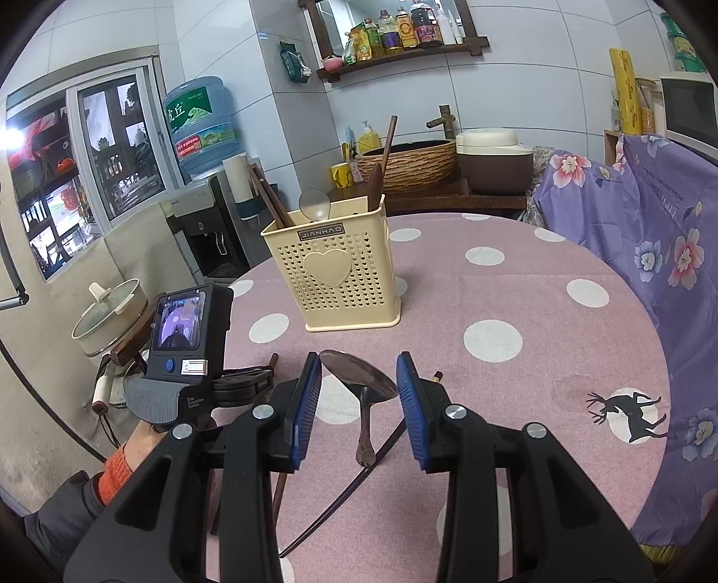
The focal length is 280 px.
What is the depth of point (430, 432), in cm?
7.1
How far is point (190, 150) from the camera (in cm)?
79.1
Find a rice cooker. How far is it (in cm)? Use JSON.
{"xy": [497, 164], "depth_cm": 62.3}
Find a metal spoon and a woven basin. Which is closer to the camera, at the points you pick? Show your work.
Metal spoon: at (315, 205), depth: about 31.3 cm
Woven basin: at (417, 164), depth: about 78.9 cm
Compare the depths: 31.3 < 78.9
Closer to the camera: metal spoon
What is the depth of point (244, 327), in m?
0.437
